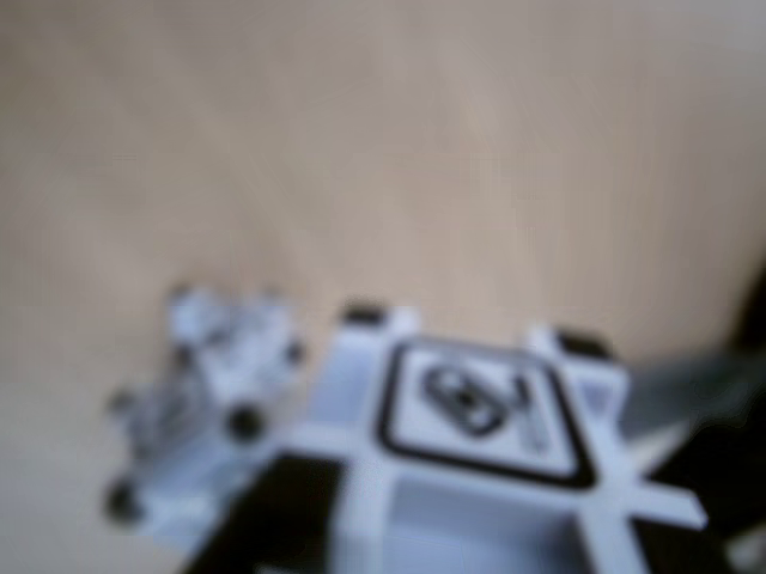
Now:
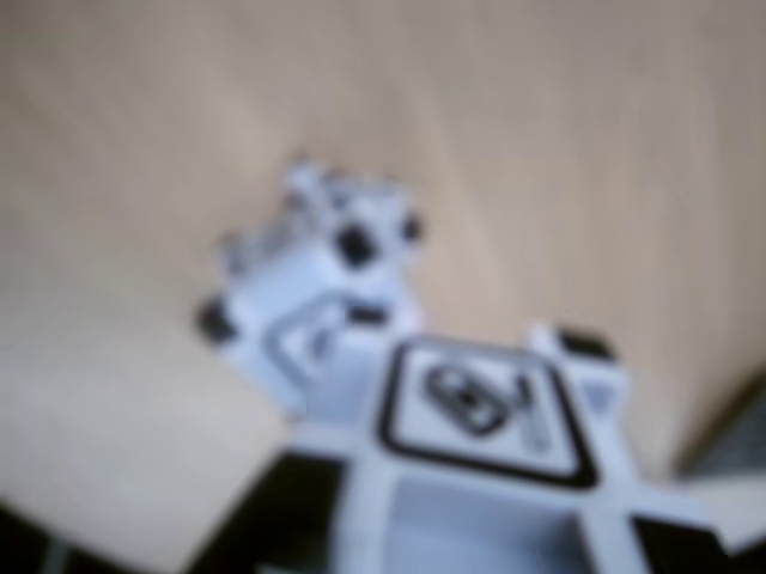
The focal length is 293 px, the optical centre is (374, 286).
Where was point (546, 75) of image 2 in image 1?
out of view
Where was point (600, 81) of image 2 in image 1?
out of view
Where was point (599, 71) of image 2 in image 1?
out of view
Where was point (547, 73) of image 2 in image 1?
out of view
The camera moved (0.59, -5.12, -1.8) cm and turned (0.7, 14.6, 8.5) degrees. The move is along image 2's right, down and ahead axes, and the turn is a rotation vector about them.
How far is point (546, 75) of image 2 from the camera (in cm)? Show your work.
In image 1: out of view, so can't triangulate
Estimated depth ≈ 14.5 cm
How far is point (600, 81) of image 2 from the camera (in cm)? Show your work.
In image 1: out of view, so can't triangulate
Estimated depth ≈ 14.3 cm
